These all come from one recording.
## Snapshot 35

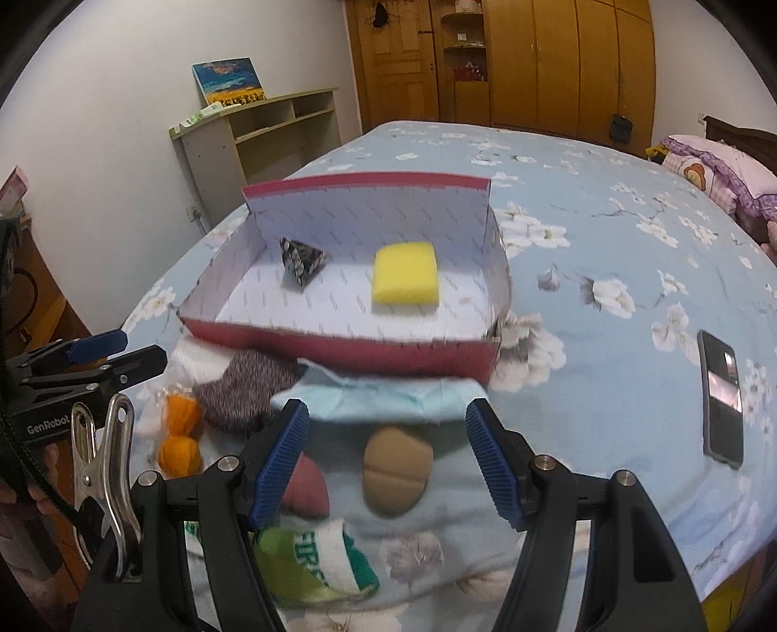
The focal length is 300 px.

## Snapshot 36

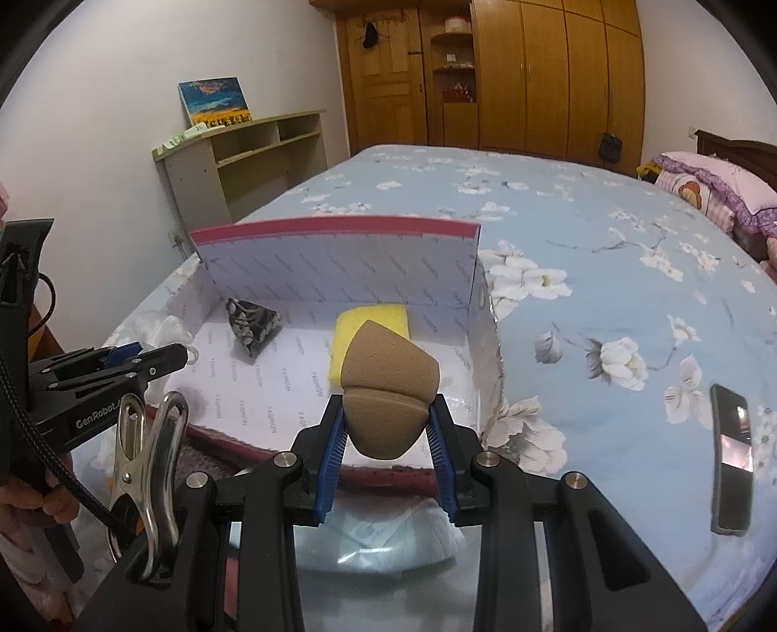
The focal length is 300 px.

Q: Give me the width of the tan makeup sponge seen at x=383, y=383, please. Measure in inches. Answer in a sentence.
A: A gripper closing on the tan makeup sponge seen at x=383, y=383 needs an opening of about 1.4 in.
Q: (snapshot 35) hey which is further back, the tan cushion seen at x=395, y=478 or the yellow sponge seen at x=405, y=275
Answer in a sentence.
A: Seen from the camera, of the tan cushion seen at x=395, y=478 and the yellow sponge seen at x=405, y=275 the further one is the yellow sponge.
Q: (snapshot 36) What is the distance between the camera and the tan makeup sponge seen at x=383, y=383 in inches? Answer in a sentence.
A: The tan makeup sponge seen at x=383, y=383 has a depth from the camera of 4.2 in.
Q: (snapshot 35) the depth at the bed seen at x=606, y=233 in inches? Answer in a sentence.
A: The range from the camera to the bed seen at x=606, y=233 is 13.6 in.
